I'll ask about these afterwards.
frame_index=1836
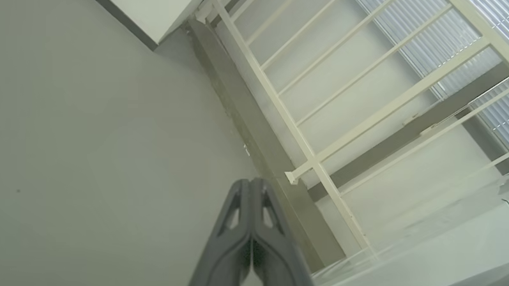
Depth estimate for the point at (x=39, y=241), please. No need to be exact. 63 cm from the camera.
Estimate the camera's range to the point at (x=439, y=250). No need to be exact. I'd say 43 cm.
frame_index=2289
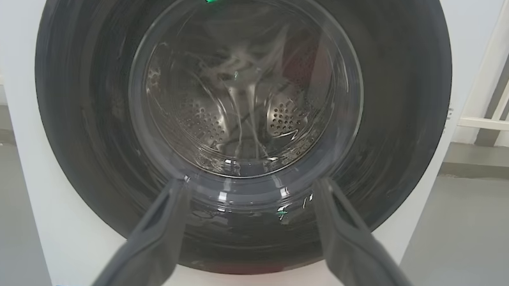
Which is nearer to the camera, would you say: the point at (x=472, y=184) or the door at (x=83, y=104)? Closer: the door at (x=83, y=104)
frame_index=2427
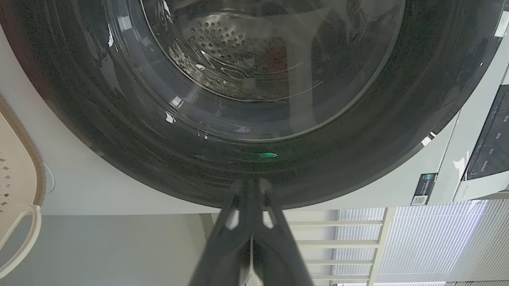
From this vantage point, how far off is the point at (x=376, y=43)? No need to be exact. 35 cm, roughly.
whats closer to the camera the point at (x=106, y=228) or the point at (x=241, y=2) That would be the point at (x=241, y=2).
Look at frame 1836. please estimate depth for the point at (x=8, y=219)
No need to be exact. The camera is 60 cm from the point at (x=8, y=219).
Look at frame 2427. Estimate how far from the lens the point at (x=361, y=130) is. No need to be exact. Somewhere near 38 cm.
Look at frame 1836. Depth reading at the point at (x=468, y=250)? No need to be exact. Around 42 cm.
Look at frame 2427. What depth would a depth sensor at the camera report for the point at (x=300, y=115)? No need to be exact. It's roughly 41 cm from the lens.
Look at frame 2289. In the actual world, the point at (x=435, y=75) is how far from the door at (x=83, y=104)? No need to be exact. roughly 41 cm
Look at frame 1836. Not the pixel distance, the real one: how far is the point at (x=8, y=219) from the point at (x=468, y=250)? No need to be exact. It's about 81 cm.
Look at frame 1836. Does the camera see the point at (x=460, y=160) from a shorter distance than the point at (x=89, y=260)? no
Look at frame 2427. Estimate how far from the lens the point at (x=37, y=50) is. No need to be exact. 33 cm from the camera.
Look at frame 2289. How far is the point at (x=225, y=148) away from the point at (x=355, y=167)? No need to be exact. They're about 19 cm apart.
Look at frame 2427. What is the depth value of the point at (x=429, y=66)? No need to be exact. That's 33 cm.
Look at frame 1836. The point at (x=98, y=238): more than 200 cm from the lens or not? no
